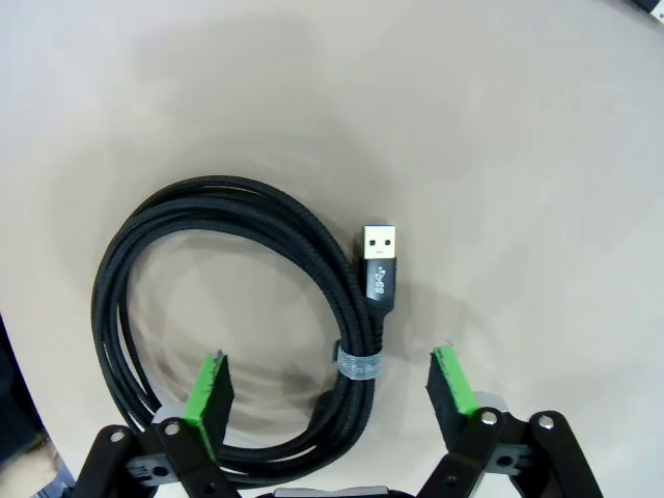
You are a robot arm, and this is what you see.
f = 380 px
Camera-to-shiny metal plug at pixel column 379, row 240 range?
It's 140 millimetres away.
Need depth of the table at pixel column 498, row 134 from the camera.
126 millimetres or so.
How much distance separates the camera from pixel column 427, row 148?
Somewhere near 132 millimetres.
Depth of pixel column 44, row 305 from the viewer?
189 millimetres or so.
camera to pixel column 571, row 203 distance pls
Approximately 129 millimetres.
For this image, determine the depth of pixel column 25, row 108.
Maybe 152 millimetres.
